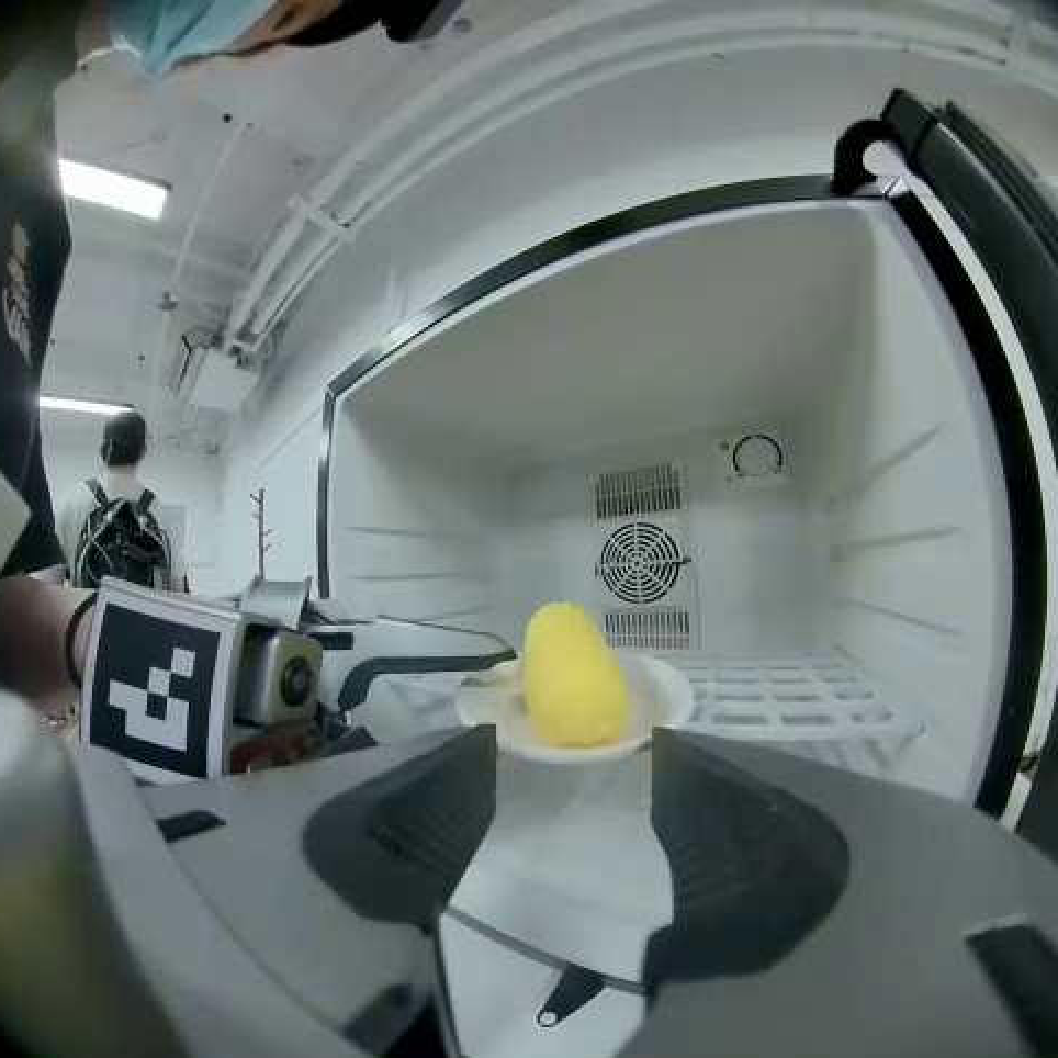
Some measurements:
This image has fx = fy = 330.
(1) Who's closer to the camera, the round fan grille near (x=646, y=563) or the fridge near (x=850, y=418)?
Solution: the fridge
(2) What's the minimum gripper opening that fits around the round fan grille near (x=646, y=563)? (in centimetres)
Solution: 8.1 centimeters
